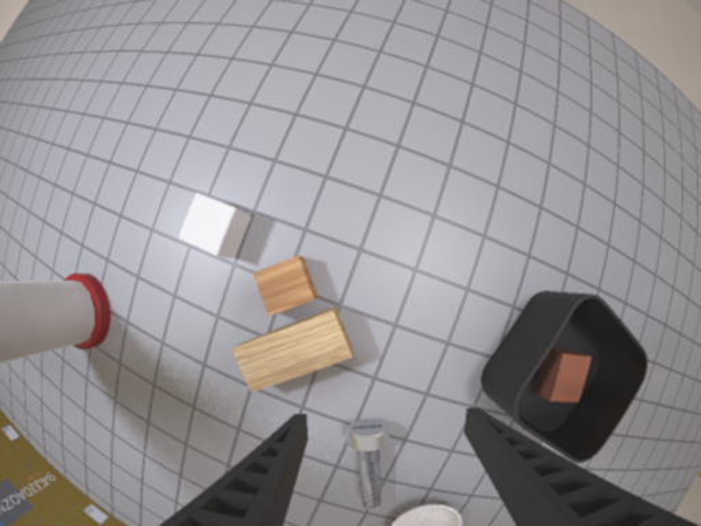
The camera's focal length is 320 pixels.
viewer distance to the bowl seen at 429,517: 267 millimeters
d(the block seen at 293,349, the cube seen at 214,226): 120 millimeters
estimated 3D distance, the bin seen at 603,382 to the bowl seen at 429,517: 242 millimeters
